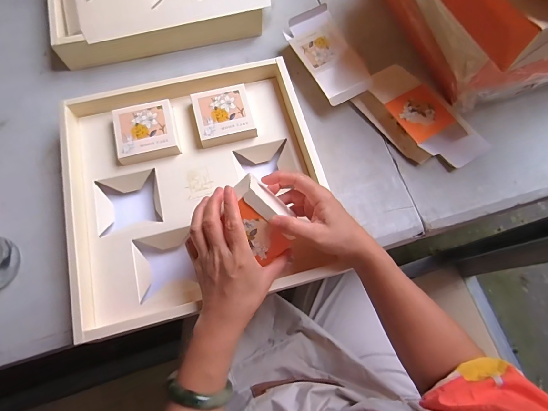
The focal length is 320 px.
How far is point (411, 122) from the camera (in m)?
0.495
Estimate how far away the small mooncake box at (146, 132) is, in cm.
46.9
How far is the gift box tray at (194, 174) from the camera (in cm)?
46.7
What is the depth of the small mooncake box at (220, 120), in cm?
48.4
